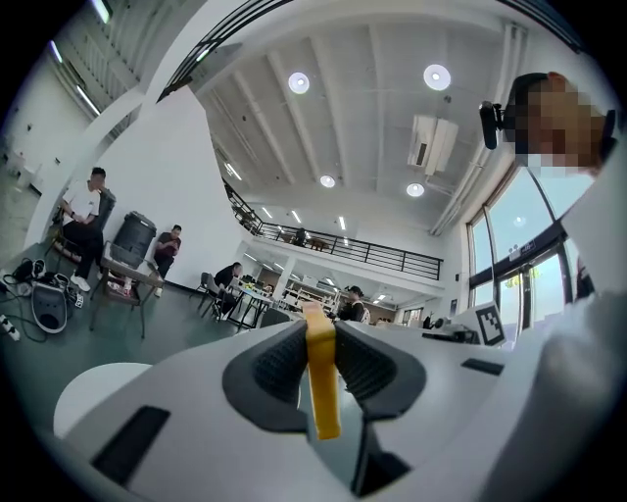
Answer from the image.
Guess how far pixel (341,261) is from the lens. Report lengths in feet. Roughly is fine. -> 16 feet.
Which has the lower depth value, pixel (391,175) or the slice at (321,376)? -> The slice at (321,376).
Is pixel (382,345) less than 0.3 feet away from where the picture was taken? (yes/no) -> Yes.
